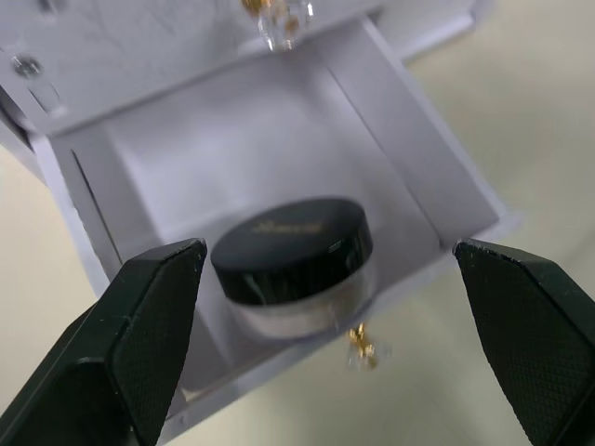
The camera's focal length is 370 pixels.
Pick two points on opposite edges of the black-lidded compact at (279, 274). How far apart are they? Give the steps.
Real span: about 4.7 cm
Edges: (224, 290), (372, 250)
Span in pixels = sqrt((372 - 224)^2 + (290 - 250)^2) = 153 px
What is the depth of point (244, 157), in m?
0.183
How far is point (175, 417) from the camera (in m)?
0.097
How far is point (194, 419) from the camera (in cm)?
9.8
